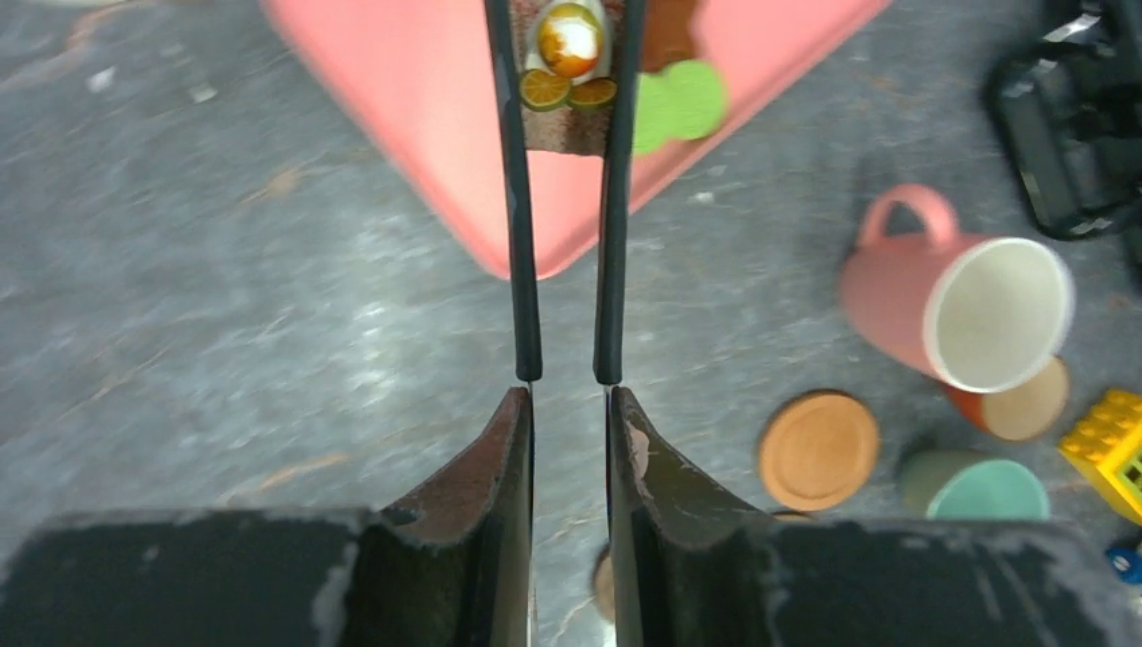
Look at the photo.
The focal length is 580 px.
**Planning a pinch grasp on the pink cup: how wide is it, in centimeters?**
Something like 7.5 centimetres.

**Camera-to-pink cup range, in centimeters?**
Roughly 33.6 centimetres from the viewpoint.

